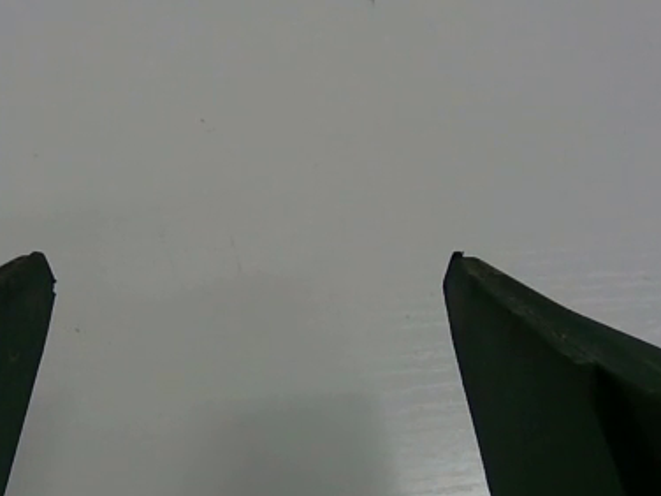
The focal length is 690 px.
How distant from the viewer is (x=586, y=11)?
0.298m

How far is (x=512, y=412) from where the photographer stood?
117 mm

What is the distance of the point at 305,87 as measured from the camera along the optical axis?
27.5cm

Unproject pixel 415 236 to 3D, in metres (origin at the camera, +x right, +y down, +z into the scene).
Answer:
(0.029, -0.004, 0.245)

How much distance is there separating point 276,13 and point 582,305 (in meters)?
0.171

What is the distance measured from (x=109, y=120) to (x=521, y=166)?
159 mm

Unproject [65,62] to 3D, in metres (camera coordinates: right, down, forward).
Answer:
(-0.112, -0.078, 0.277)

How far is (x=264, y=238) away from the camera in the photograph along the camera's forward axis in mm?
243

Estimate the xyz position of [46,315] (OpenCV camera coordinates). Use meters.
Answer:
(-0.063, 0.015, 0.149)

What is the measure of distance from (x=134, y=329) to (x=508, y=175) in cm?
14.5

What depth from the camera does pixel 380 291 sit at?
0.773ft

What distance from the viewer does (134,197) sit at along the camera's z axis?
0.815 ft

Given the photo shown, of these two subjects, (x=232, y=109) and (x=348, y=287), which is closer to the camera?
(x=348, y=287)

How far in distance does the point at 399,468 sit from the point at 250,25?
187 mm

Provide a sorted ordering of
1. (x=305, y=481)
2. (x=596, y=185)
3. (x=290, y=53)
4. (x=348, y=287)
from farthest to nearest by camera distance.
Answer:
(x=290, y=53) > (x=596, y=185) > (x=348, y=287) > (x=305, y=481)

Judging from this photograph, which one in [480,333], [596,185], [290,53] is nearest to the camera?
[480,333]

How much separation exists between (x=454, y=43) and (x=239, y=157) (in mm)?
105

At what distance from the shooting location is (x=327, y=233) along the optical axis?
24.5cm

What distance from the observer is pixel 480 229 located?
0.812 feet

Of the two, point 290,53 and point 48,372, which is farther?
point 290,53

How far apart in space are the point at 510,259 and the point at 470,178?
0.113 feet

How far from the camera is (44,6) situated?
0.292 m

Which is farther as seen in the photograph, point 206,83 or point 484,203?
point 206,83
